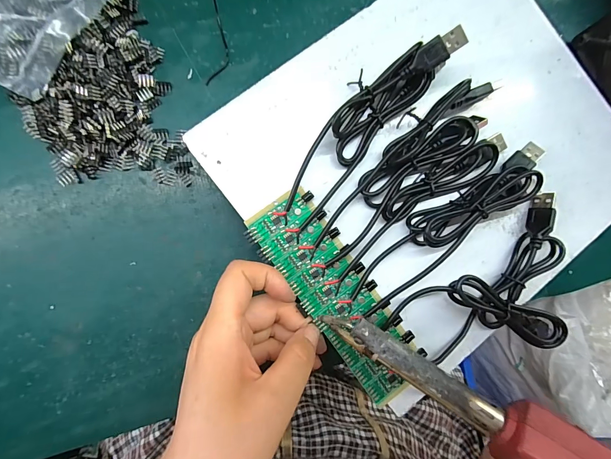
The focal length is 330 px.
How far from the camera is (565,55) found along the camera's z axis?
230 mm

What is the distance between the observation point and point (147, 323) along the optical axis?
0.718ft

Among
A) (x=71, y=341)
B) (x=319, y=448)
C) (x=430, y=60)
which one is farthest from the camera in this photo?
(x=319, y=448)

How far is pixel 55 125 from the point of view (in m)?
0.21

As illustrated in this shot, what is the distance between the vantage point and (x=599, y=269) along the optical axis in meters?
0.27

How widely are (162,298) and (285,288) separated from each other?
0.312ft

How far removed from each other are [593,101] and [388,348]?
23.3 cm

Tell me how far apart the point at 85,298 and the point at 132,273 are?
0.03m

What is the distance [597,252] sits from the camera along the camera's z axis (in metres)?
0.27

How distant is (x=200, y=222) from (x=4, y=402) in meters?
0.16

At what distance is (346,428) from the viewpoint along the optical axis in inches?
10.99

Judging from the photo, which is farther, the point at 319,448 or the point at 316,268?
the point at 319,448

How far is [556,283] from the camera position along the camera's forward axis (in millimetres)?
260

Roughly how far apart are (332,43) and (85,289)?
9.03 inches

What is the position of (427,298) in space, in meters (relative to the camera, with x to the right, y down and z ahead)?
(0.079, 0.045, 0.211)

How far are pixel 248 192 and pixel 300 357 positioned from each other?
0.10m

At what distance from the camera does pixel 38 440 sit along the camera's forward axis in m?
0.20

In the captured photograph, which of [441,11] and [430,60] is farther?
[441,11]

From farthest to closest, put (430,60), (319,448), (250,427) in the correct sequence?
(319,448), (430,60), (250,427)

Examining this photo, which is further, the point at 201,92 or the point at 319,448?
the point at 319,448

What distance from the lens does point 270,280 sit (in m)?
0.18

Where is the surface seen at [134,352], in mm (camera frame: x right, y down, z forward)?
(-114, 82, 217)

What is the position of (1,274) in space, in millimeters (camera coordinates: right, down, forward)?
(-195, 29, 209)
